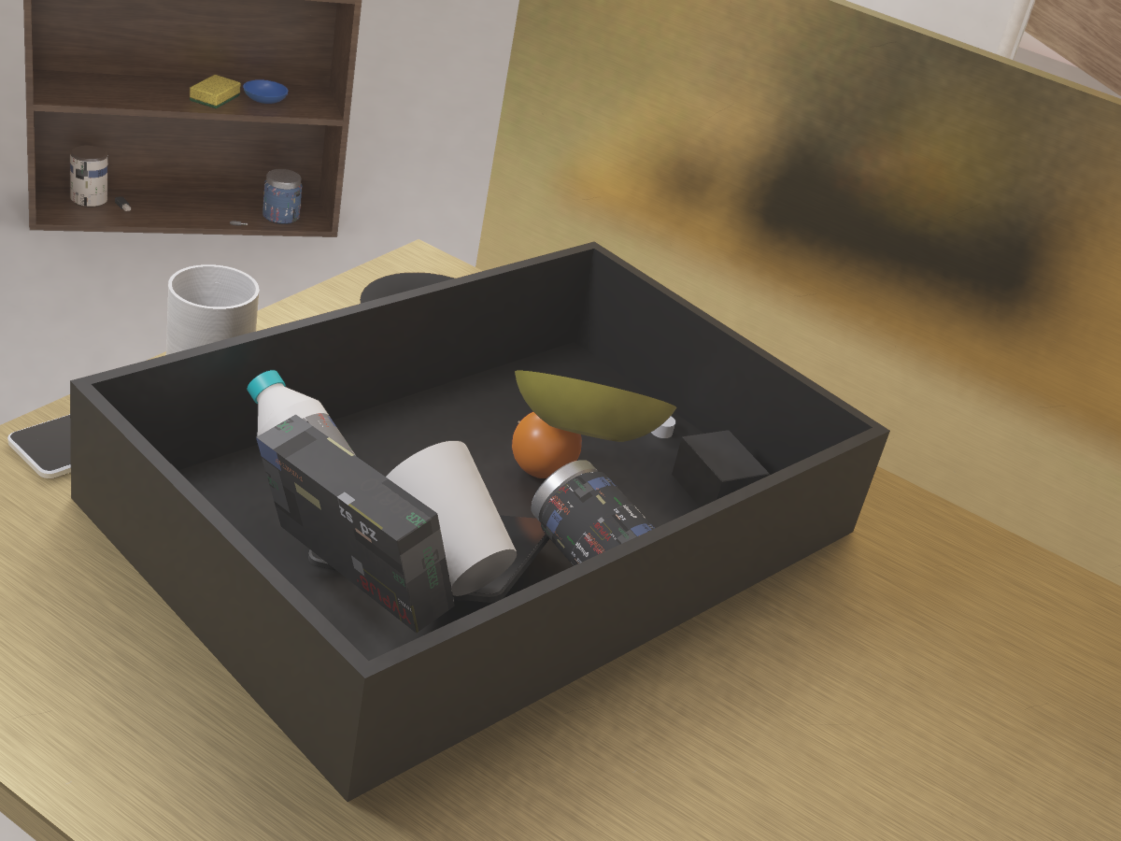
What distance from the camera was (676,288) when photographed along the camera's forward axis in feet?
5.733

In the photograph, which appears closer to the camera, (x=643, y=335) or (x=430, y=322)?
(x=430, y=322)

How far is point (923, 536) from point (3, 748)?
0.855 m

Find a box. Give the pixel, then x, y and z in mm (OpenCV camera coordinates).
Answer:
(715, 466), at (145, 44, 1358)

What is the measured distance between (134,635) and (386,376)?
15.72 inches

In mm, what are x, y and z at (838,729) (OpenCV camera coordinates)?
(224, 249, 1164)

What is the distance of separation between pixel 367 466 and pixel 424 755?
0.707 feet

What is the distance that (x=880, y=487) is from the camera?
147.1cm

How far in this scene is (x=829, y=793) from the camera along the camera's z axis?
3.618 feet

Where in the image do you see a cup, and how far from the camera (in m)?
[459, 513], 1.115 m

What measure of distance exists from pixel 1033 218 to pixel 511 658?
2.492 ft

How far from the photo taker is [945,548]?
140.2 centimetres

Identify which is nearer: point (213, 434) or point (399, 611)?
point (399, 611)

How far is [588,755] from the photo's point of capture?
109.1 centimetres

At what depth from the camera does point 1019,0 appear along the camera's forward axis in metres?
2.781

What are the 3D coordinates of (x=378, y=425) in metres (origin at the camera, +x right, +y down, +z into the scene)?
(-0.176, 0.005, 1.397)

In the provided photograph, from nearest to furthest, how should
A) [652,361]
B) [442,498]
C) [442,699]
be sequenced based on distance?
1. [442,699]
2. [442,498]
3. [652,361]

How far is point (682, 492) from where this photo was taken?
1395 millimetres

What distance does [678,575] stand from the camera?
3.890 feet
